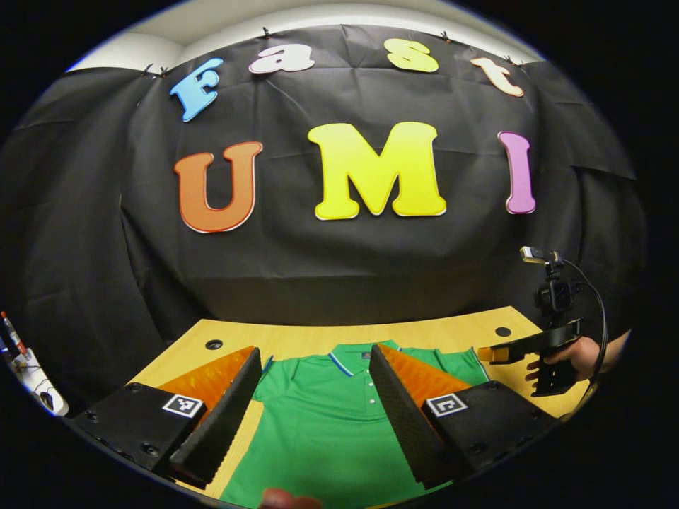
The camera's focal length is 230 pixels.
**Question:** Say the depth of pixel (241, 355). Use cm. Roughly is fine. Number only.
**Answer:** 12

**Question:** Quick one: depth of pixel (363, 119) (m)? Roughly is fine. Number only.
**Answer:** 0.52

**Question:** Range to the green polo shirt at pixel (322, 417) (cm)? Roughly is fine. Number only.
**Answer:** 29

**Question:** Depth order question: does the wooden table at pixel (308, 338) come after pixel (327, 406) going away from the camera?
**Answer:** Yes.

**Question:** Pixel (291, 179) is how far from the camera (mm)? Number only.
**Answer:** 556

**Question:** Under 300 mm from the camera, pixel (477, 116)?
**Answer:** No.

